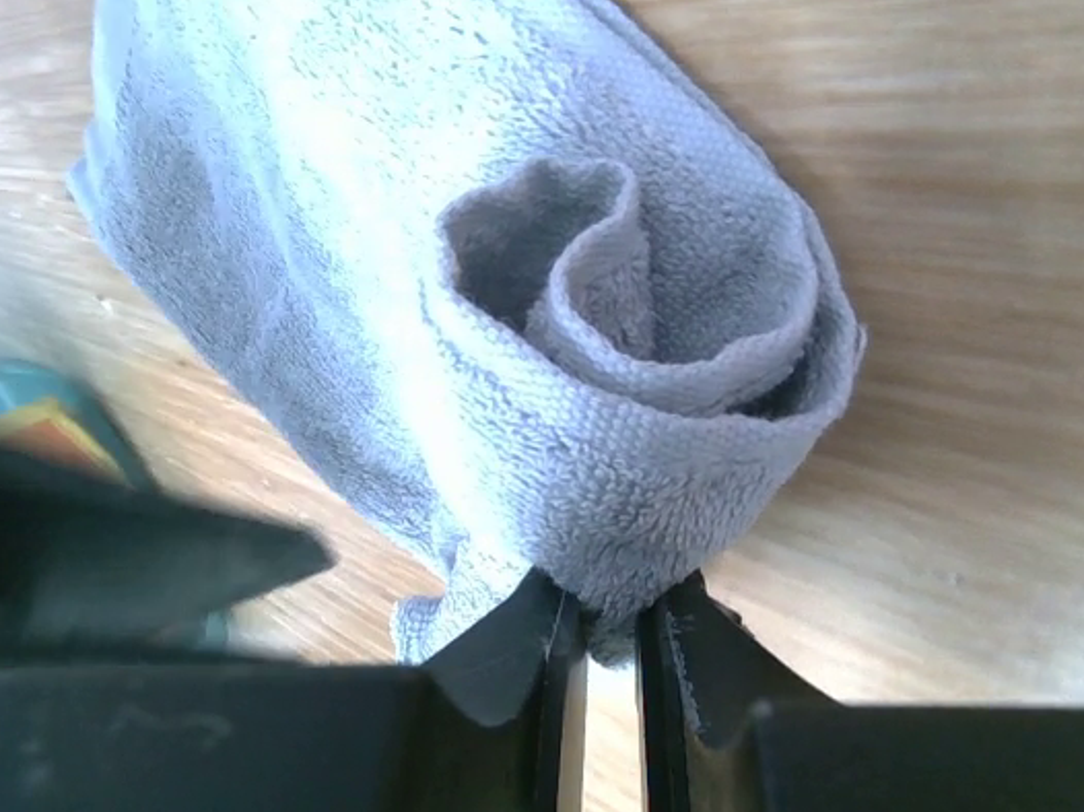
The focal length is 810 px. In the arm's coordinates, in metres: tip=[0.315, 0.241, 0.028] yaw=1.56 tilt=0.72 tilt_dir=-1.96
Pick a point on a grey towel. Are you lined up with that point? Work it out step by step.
Grey towel: pixel (423, 192)
Where the gripper would land if it went straight down: (665, 506)
Error right in the picture ≈ -0.043 m
Error up in the picture ≈ 0.058 m
Picture right, in the arm's axes = (cos(yaw), sin(yaw)) = (cos(1.56), sin(1.56)) = (0.011, 1.000)
Picture up, in the arm's axes = (-sin(yaw), cos(yaw)) = (-1.000, 0.011)
Move = error right * picture right + error up * picture up = -0.043 * (0.011, 1.000) + 0.058 * (-1.000, 0.011) = (-0.058, -0.042) m
Target = tip + move = (0.315, 0.241) + (-0.058, -0.042) = (0.257, 0.199) m
Length of the move = sqrt((-0.058)^2 + (-0.042)^2) = 0.072 m
Lined up (within 0.02 m)? 0.072 >= 0.02, so no
